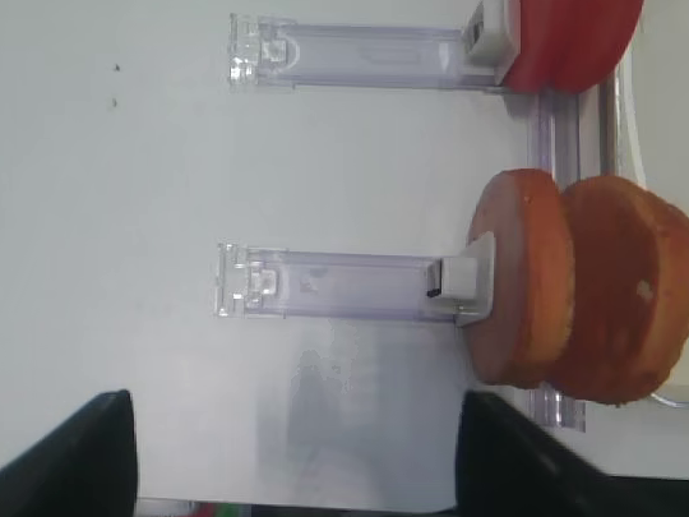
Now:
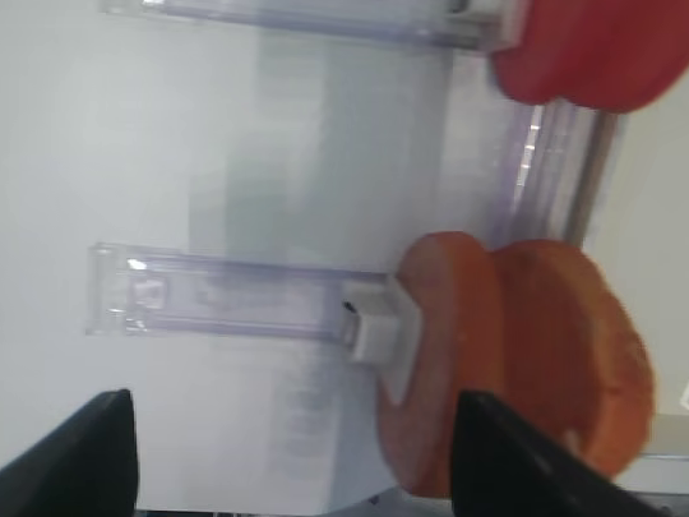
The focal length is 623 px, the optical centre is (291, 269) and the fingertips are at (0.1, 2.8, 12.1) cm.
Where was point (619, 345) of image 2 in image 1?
[659, 206]
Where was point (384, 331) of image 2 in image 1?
[465, 270]
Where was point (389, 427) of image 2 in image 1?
[480, 338]
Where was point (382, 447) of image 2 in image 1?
[471, 363]
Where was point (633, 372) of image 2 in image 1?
[675, 220]
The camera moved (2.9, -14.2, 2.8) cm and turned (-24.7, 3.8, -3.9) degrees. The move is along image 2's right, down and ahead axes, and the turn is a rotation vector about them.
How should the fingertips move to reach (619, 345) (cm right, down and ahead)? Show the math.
Match in image 1: (659, 206)
Lens distortion: small
Corrected for the turn = (659, 206) rotated by (24.7, -3.8, 3.9) degrees = (665, -60)
Disparity in y = -60 - 345 = -405 px
Pixels from centre = -60 - 269 = -329 px
Depth = (focal length × move down - pixels from centre × move ahead) / disparity = (623 × (-14.2) - (-329) × 2.8) / (-405) = (-8846.6 - (-921.2)) / (-405) = -7925.4 / (-405) = 19.6 cm
Right of the camera = (x - centre x) × depth / focal length = (619 - 291) × 19.6 / 623 = 10.3 cm
Down from the camera = (y - centre y) × depth / focal length = (345 - 269) × 19.6 / 623 = 2.4 cm
Offset = (right, down, depth) - fingertips = (10.3, 2.4, 19.6) - (0.1, 2.8, 12.1) = (10.2, -0.4, 7.5) cm
Between the fingers? no
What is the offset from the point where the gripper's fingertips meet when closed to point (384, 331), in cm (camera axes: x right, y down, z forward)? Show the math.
Match in image 1: (465, 270)
Lens distortion: small
Corrected for the turn = (465, 270) rotated by (24.7, -3.8, 3.9) degrees = (444, -2)
Disparity in y = -2 - 331 = -333 px
Pixels from centre = -2 - 269 = -271 px
Depth = (focal length × move down - pixels from centre × move ahead) / disparity = (623 × (-14.2) - (-271) × 2.8) / (-333) = (-8846.6 - (-758.8)) / (-333) = -8087.8 / (-333) = 24.3 cm
Right of the camera = (x - centre x) × depth / focal length = (384 - 291) × 24.3 / 623 = 3.6 cm
Down from the camera = (y - centre y) × depth / focal length = (331 - 269) × 24.3 / 623 = 2.4 cm
Offset = (right, down, depth) - fingertips = (3.6, 2.4, 24.3) - (0.1, 2.8, 12.1) = (3.5, -0.4, 12.2) cm
Between the fingers? no
